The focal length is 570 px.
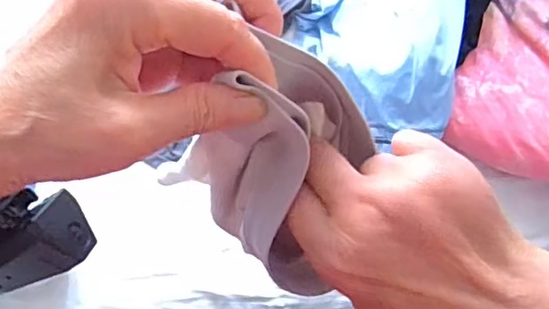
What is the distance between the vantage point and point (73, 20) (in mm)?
195

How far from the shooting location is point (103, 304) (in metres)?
0.774

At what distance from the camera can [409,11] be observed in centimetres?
78.1

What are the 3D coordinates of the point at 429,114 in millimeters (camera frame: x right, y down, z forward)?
(207, -51, 759)

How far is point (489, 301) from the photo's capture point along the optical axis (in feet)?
0.729

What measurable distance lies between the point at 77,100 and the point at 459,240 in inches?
6.03

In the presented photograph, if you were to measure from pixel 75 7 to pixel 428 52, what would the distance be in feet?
2.046

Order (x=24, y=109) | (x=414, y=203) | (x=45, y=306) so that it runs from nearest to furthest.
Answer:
(x=24, y=109) → (x=414, y=203) → (x=45, y=306)

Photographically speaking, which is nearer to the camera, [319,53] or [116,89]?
[116,89]

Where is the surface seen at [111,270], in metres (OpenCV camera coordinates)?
(-0.228, 0.164, 0.784)

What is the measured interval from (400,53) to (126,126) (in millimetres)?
620

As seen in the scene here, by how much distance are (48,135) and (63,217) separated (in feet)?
0.221

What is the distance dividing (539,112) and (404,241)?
0.613 m

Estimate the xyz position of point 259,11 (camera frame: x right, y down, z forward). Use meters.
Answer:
(-0.006, -0.057, 0.237)

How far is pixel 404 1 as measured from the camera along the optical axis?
0.792 m

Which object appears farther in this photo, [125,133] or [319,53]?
[319,53]

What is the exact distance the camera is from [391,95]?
76.1cm

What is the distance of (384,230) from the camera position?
226 mm

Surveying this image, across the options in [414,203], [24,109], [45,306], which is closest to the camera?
[24,109]

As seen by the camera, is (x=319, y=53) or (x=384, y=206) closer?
(x=384, y=206)

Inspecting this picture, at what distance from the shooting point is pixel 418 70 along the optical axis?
75.4cm

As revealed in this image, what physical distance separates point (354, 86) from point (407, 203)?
1.854 ft

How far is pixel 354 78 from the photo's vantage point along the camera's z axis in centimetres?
78.0
